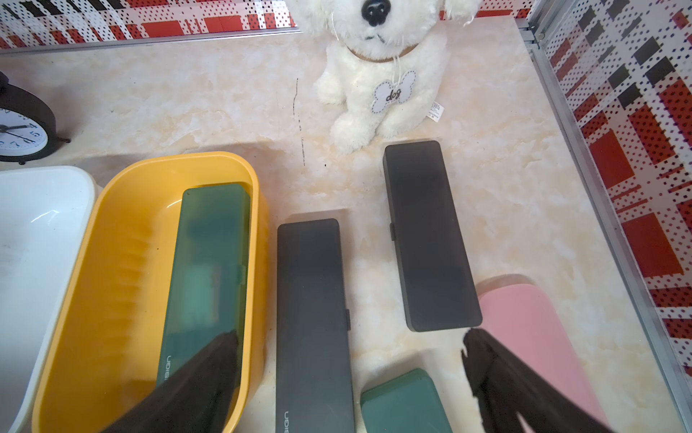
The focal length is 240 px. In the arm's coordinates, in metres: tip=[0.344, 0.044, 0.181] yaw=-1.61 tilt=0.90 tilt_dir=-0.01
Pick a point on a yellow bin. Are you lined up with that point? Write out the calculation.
Yellow bin: at (102, 363)
Going straight down, the gripper lands at: (356, 340)
Error right in the image ≈ -0.236 m
Error up in the image ≈ -0.019 m
Image right, in the arm's axes = (cos(yaw), sin(yaw)) = (cos(-1.61), sin(-1.61)) = (-0.039, -0.999)
Image up, in the arm's axes = (-sin(yaw), cos(yaw)) = (0.999, -0.039)
Move = error right * image right + error up * image up = -0.236 * (-0.039, -0.999) + (-0.019) * (0.999, -0.039) = (-0.010, 0.237) m
New position = tip + move = (0.344, 0.044) + (-0.010, 0.237) = (0.334, 0.281) m
Distance to move = sqrt((-0.010)^2 + 0.237^2) = 0.237 m
Lined up (within 0.02 m)? 0.237 >= 0.02, so no
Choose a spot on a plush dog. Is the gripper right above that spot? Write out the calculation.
Plush dog: at (387, 55)
Going straight down, the gripper lands at: (356, 340)
Error right in the image ≈ 0.030 m
Error up in the image ≈ 0.202 m
Image right, in the arm's axes = (cos(yaw), sin(yaw)) = (cos(-1.61), sin(-1.61)) = (-0.039, -0.999)
Image up, in the arm's axes = (-sin(yaw), cos(yaw)) = (0.999, -0.039)
Move = error right * image right + error up * image up = 0.030 * (-0.039, -0.999) + 0.202 * (0.999, -0.039) = (0.201, -0.038) m
New position = tip + move = (0.344, 0.044) + (0.201, -0.038) = (0.545, 0.006) m
Distance to move = sqrt(0.201^2 + (-0.038)^2) = 0.205 m
Lined up (within 0.02 m)? 0.205 >= 0.02, so no
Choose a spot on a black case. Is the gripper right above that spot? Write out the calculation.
Black case: at (438, 289)
Going straight down, the gripper lands at: (356, 340)
Error right in the image ≈ 0.082 m
Error up in the image ≈ 0.043 m
Image right, in the arm's axes = (cos(yaw), sin(yaw)) = (cos(-1.61), sin(-1.61)) = (-0.039, -0.999)
Image up, in the arm's axes = (-sin(yaw), cos(yaw)) = (0.999, -0.039)
Move = error right * image right + error up * image up = 0.082 * (-0.039, -0.999) + 0.043 * (0.999, -0.039) = (0.040, -0.084) m
New position = tip + move = (0.344, 0.044) + (0.040, -0.084) = (0.384, -0.040) m
Distance to move = sqrt(0.040^2 + (-0.084)^2) = 0.093 m
Lined up (within 0.02 m)? 0.093 >= 0.02, so no
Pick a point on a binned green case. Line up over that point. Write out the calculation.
Binned green case: at (205, 311)
Going straight down, the gripper lands at: (356, 340)
Error right in the image ≈ -0.147 m
Error up in the image ≈ 0.023 m
Image right, in the arm's axes = (cos(yaw), sin(yaw)) = (cos(-1.61), sin(-1.61)) = (-0.039, -0.999)
Image up, in the arm's axes = (-sin(yaw), cos(yaw)) = (0.999, -0.039)
Move = error right * image right + error up * image up = -0.147 * (-0.039, -0.999) + 0.023 * (0.999, -0.039) = (0.029, 0.146) m
New position = tip + move = (0.344, 0.044) + (0.029, 0.146) = (0.373, 0.190) m
Distance to move = sqrt(0.029^2 + 0.146^2) = 0.149 m
Lined up before moving (within 0.02 m)? 0.149 >= 0.02, so no
